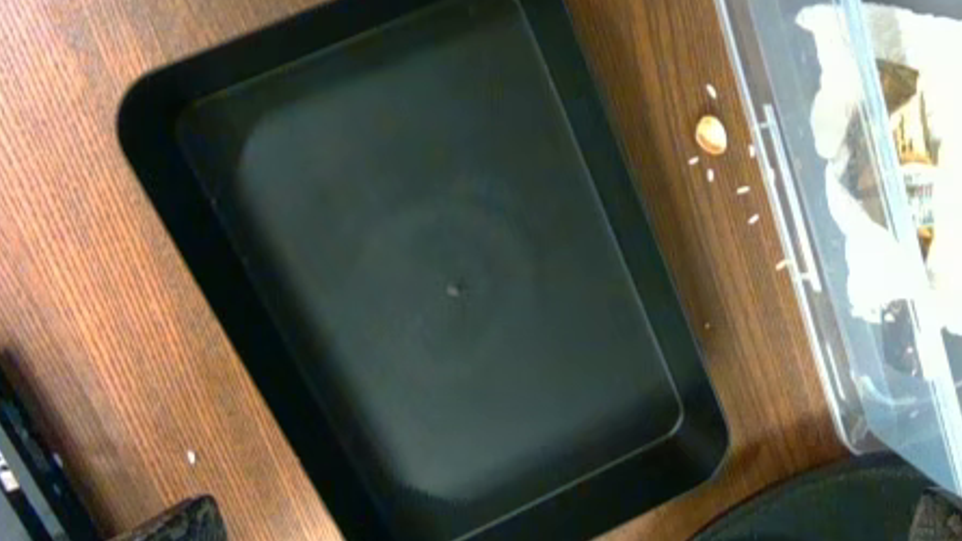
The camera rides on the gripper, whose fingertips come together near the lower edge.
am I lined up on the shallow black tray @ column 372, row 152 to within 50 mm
No.

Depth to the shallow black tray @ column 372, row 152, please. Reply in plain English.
The depth of the shallow black tray @ column 372, row 152 is 329 mm.

